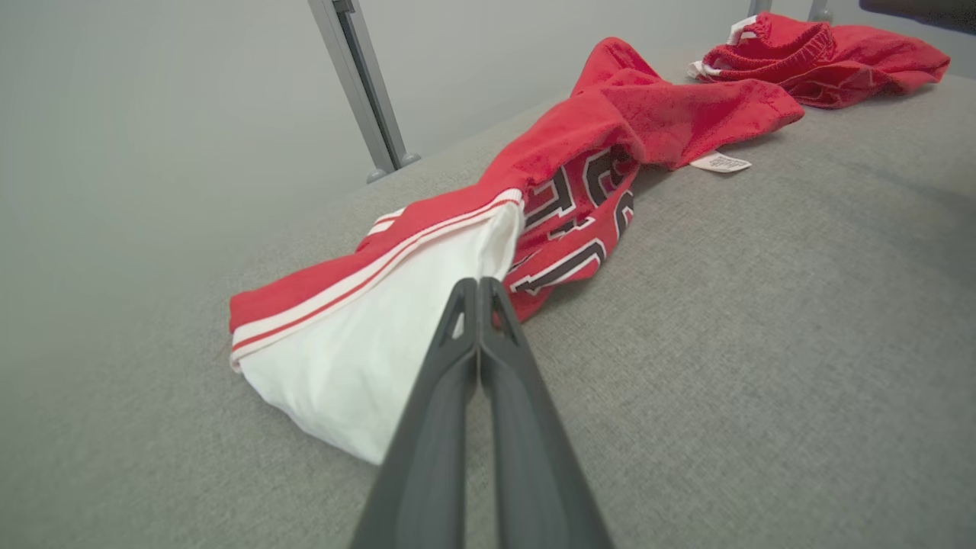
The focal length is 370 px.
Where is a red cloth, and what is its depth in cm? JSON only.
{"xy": [618, 138], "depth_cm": 19.8}
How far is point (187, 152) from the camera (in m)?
0.490
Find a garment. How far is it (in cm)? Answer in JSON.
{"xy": [333, 326], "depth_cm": 16.2}
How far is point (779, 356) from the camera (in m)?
0.160
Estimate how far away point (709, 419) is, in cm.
14.7
